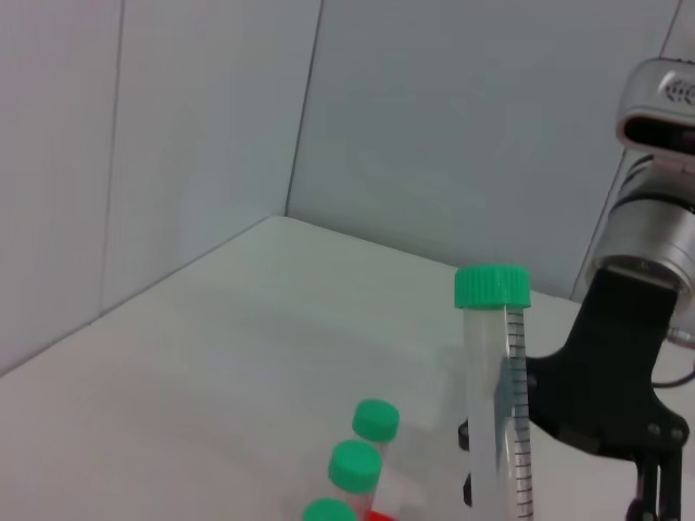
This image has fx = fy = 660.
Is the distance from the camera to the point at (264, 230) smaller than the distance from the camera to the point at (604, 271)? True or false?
False
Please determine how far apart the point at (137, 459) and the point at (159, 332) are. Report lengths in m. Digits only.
0.149
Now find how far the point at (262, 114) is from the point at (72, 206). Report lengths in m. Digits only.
0.287
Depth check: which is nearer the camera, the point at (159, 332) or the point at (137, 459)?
point at (137, 459)
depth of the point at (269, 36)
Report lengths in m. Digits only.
0.656
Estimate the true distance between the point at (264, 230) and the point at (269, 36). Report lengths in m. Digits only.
0.232
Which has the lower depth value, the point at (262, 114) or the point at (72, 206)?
point at (72, 206)
